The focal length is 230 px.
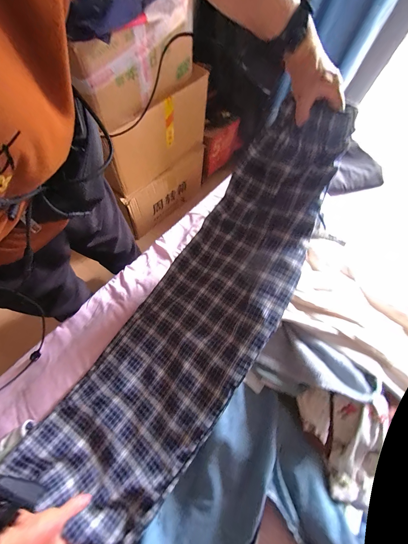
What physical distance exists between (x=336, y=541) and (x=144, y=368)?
417mm

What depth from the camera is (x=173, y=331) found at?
0.521m

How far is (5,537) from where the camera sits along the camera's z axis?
0.947 feet

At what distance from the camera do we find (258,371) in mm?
479

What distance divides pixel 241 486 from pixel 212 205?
2.399ft

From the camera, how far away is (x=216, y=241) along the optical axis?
578 millimetres

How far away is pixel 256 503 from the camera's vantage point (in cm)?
39.5

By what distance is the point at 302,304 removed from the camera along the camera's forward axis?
49.8cm

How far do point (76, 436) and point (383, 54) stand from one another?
1.732m

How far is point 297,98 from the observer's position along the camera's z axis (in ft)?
1.315

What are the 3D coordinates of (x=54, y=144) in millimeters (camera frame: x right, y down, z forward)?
(-147, -124, 213)

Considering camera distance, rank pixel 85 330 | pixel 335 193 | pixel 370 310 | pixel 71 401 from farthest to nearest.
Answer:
pixel 335 193
pixel 370 310
pixel 85 330
pixel 71 401

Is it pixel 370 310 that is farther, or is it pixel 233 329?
pixel 370 310

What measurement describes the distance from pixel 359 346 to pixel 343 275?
9.56 inches

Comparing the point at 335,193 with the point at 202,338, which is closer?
the point at 202,338

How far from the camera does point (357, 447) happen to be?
1.389ft

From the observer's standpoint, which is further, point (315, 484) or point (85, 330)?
point (85, 330)

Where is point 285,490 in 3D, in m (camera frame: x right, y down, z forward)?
(0.140, 0.385, 0.416)

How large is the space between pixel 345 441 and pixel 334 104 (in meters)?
0.595

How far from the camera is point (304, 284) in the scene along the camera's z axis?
2.097 ft

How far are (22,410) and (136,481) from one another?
0.294 m

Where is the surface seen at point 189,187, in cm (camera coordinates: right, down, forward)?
(-8.6, -45.8, 123.0)

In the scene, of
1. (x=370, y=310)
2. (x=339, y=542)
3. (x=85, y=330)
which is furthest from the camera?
(x=370, y=310)
